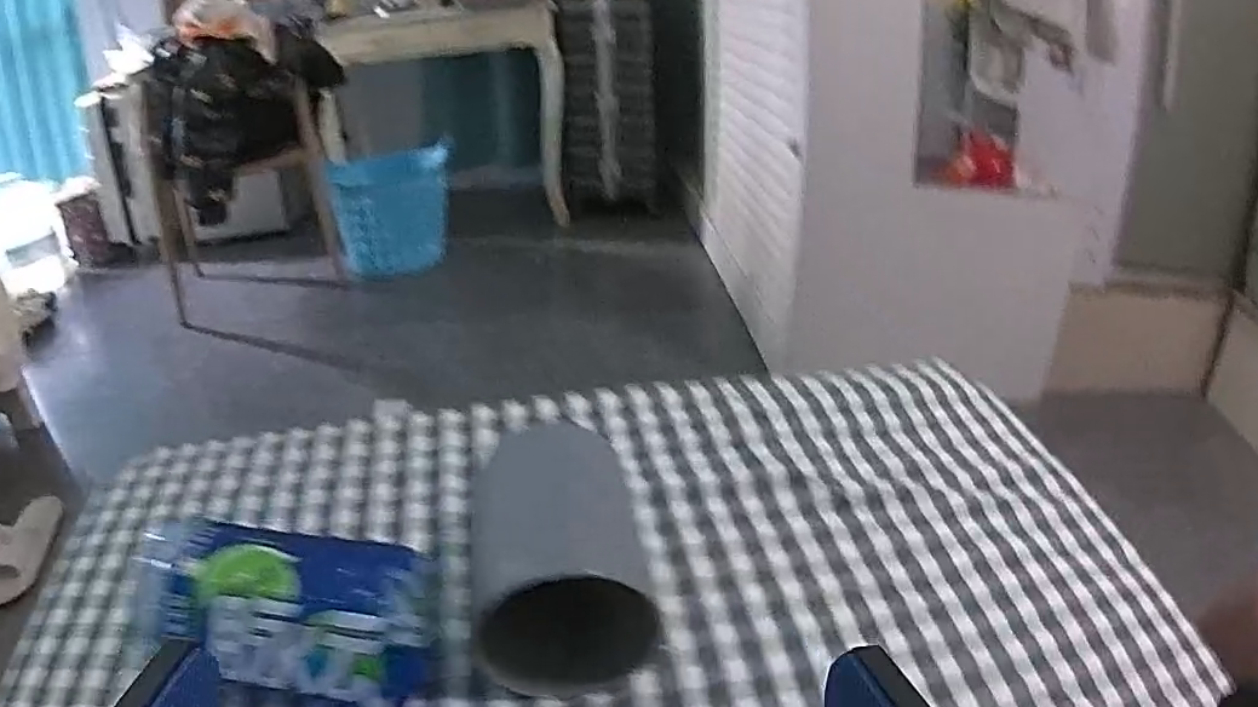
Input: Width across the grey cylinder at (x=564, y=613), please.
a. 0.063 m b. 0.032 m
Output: a
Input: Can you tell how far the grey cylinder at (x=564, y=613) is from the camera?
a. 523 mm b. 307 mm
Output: b
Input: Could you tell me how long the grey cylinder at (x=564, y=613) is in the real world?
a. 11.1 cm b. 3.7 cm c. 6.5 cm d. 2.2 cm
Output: a
